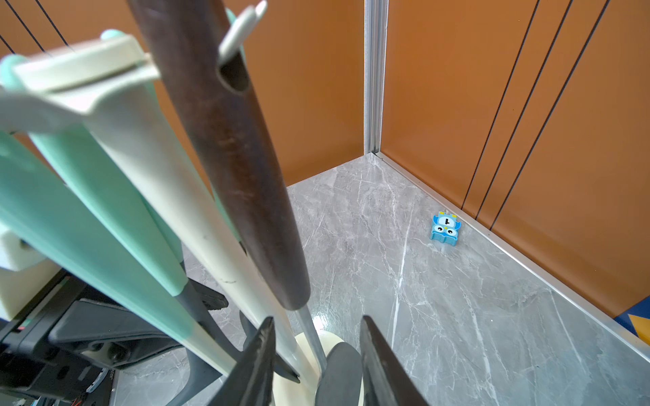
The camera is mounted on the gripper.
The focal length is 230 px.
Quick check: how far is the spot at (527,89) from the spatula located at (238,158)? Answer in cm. 50.3
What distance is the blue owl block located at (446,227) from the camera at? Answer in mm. 481
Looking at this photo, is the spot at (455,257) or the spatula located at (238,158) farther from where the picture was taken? spot at (455,257)
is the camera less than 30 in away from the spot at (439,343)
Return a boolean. True
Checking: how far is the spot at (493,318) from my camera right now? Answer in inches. 14.4
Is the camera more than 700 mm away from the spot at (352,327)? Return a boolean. False
